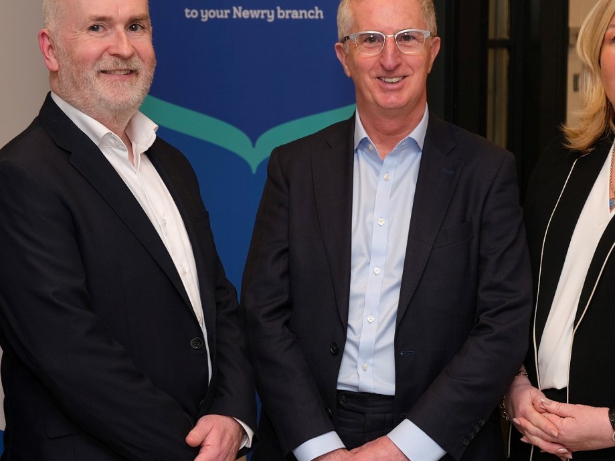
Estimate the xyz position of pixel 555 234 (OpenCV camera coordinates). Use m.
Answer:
(0.57, 0.01, 2.29)

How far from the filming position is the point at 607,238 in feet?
7.08

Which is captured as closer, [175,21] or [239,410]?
[239,410]

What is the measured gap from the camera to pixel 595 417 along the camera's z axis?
6.80 feet

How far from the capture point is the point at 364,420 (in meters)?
2.22

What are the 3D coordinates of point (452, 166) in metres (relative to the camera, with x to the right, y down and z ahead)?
(0.34, -0.15, 2.30)

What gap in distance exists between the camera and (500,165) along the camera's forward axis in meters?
2.30

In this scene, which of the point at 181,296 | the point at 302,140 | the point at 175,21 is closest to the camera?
the point at 181,296

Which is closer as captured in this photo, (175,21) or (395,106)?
(395,106)

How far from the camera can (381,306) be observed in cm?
223

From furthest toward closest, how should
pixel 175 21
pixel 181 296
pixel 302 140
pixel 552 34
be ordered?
pixel 552 34 → pixel 175 21 → pixel 302 140 → pixel 181 296

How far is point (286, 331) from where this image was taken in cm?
227

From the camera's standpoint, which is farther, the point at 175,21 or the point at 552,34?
the point at 552,34

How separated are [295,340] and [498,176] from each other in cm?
60

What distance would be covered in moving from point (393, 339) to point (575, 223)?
49 cm

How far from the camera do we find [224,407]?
2153 mm

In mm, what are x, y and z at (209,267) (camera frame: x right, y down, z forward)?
(-230, 86, 2261)

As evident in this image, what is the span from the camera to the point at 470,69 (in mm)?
3863

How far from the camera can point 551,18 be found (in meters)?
4.74

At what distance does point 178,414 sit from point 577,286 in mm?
927

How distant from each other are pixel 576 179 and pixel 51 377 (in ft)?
4.21

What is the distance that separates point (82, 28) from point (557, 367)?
4.26 feet

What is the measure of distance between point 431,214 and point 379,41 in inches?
16.8
